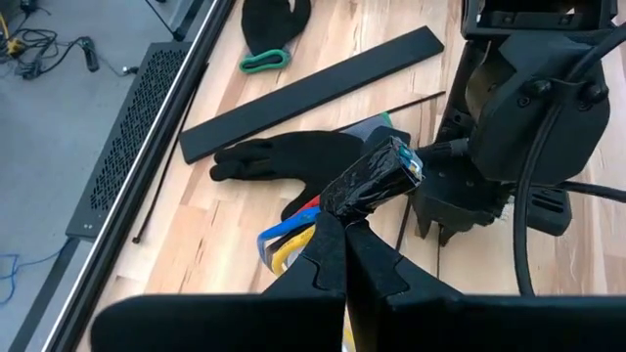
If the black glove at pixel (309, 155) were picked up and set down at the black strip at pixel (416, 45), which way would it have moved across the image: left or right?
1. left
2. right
2

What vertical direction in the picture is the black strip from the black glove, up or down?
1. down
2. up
2

